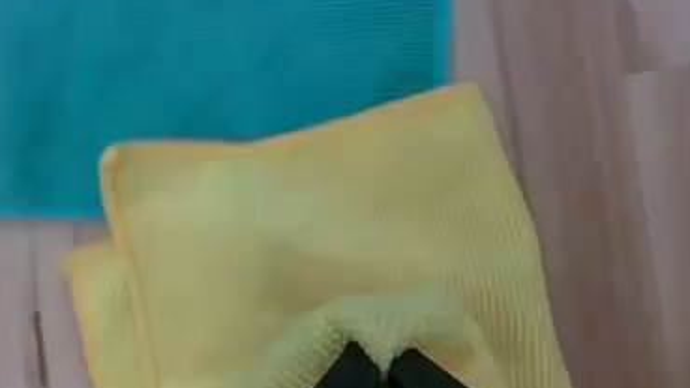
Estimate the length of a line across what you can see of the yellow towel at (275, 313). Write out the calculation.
True size ≈ 15.4 cm
Opposite edges: (85, 346), (540, 268)
Size in pixels = √((540 - 85)² + (346 - 268)²) = 462 px
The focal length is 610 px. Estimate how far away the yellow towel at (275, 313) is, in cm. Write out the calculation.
Depth = focal length · true size / size in pixels = 610 · 15.4 / 462 = 20.3 cm
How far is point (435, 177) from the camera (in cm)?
18.5
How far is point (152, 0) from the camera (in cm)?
22.1
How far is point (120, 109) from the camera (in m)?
0.221
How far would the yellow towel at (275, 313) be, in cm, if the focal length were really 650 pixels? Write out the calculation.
Depth = focal length · true size / size in pixels = 650 · 15.4 / 462 = 21.7 cm
